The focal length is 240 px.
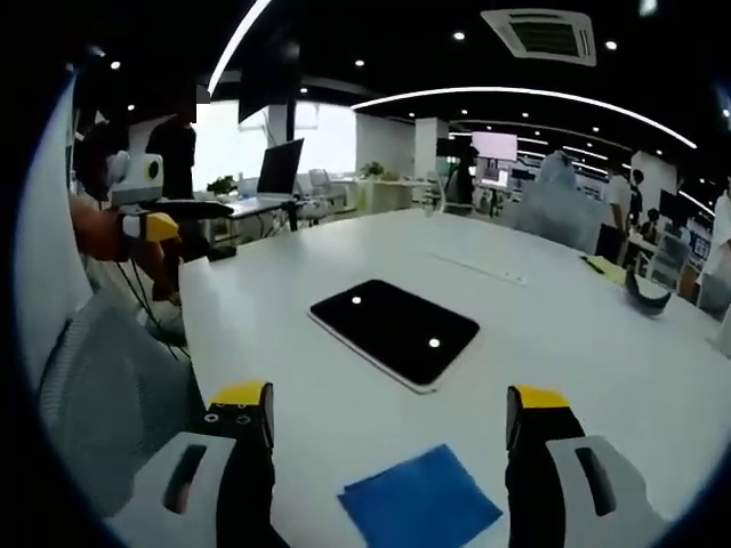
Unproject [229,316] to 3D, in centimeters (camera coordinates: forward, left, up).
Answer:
(35.1, 25.9, -6.4)

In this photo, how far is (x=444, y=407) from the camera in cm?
22.1

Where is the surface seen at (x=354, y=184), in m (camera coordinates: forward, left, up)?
(4.344, 0.485, 1.826)

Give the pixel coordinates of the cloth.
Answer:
[420, 500]

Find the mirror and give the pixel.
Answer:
[394, 329]

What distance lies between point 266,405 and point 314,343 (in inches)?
9.06

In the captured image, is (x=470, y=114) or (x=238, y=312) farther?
(x=470, y=114)

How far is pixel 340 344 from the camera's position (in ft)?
1.02

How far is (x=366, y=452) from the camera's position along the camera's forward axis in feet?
0.57

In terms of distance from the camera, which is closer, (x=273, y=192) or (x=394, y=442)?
(x=394, y=442)

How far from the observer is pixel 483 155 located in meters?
2.66

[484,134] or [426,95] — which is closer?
[484,134]

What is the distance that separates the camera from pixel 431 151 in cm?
571.4

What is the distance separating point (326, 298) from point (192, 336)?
0.816 ft

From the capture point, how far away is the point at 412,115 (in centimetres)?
552.5

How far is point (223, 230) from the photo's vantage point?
345.7 cm

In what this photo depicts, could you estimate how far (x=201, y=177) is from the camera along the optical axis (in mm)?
3103

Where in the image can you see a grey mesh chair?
(103, 388)

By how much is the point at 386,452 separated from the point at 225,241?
3.90m

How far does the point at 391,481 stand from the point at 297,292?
1.179 ft
